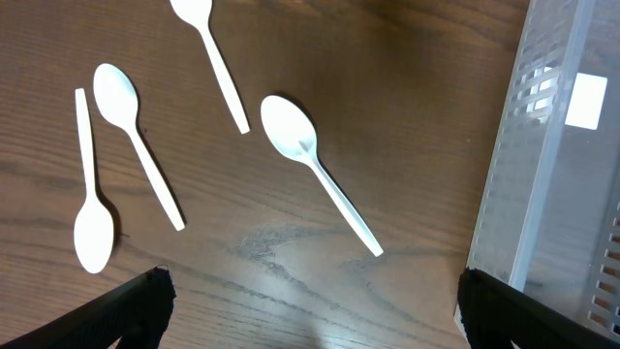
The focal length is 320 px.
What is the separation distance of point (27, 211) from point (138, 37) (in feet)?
0.64

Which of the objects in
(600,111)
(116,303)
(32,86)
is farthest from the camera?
(32,86)

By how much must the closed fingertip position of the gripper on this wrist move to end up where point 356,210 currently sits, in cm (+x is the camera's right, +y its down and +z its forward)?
(3.9, -0.2, 18.4)

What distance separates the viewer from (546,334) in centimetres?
6.1

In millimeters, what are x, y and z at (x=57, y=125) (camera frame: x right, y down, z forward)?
(-238, -46, 290)

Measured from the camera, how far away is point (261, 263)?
0.934 ft

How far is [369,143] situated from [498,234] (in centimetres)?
12.2

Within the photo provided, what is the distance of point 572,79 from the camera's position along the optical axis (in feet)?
0.61

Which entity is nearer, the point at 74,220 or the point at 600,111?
the point at 600,111

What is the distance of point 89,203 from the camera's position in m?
0.29

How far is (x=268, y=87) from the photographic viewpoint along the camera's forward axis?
0.28 metres

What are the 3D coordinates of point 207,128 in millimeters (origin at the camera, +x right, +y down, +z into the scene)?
(-95, -42, 284)

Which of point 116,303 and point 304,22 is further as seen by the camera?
point 304,22

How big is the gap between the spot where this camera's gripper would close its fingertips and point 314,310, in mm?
208

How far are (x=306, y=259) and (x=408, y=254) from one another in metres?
0.09

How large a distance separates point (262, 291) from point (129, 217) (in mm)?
140

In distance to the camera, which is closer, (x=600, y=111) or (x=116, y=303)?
(x=116, y=303)

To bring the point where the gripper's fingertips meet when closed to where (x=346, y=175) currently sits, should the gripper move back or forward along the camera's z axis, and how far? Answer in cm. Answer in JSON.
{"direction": "forward", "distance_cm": 18.4}

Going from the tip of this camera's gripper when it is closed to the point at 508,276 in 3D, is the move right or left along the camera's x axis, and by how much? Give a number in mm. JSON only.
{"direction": "right", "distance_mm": 126}

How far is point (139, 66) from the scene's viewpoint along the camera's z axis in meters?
0.29

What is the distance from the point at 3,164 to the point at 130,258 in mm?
150

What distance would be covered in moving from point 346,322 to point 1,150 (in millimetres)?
359

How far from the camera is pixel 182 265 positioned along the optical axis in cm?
28.8

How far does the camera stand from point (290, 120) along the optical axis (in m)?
0.27

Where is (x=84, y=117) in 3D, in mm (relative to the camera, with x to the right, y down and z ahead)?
(-211, -53, 289)

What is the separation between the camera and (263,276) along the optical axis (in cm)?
28.5

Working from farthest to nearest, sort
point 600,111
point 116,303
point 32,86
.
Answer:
point 32,86 → point 600,111 → point 116,303
